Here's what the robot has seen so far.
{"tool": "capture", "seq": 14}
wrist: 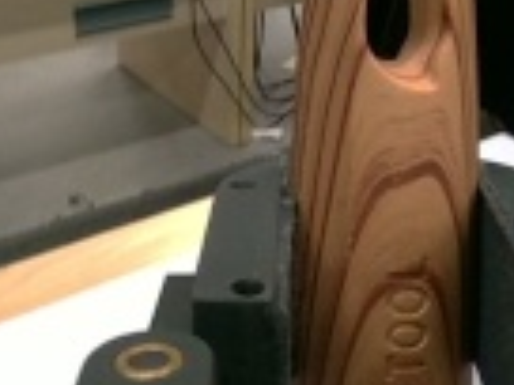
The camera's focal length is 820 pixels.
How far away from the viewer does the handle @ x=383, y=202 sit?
I'd say 3.6 inches.
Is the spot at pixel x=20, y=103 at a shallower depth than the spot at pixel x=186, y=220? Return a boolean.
False
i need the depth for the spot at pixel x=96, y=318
I'd say 19.9 inches.
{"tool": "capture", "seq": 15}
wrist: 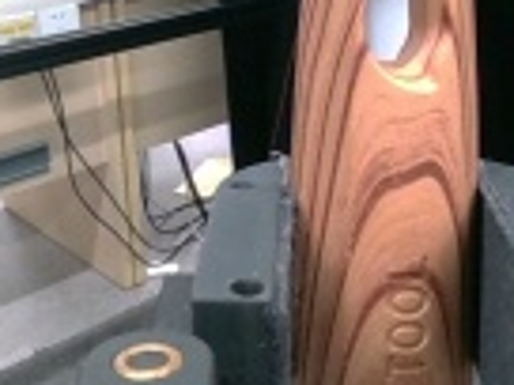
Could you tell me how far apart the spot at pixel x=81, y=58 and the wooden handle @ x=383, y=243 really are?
Straight line: 46.7 inches.
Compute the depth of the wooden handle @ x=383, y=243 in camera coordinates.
Depth: 3.7 inches.
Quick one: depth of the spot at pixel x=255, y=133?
The spot at pixel x=255, y=133 sits about 59.4 inches away.
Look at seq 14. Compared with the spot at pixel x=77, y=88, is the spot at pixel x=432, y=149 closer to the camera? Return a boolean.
True
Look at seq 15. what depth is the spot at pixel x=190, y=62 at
Close to 71.7 inches.
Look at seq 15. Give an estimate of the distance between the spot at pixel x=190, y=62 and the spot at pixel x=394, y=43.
About 69.1 inches, straight-line.
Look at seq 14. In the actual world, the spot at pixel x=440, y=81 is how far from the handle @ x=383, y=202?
0.6 inches
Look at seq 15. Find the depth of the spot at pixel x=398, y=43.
The depth is 3.7 inches.
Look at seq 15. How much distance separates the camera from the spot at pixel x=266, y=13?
About 55.3 inches.
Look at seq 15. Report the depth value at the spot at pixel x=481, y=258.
It's roughly 3.9 inches from the lens.
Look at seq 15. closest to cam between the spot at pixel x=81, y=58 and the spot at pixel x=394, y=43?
It's the spot at pixel x=394, y=43.
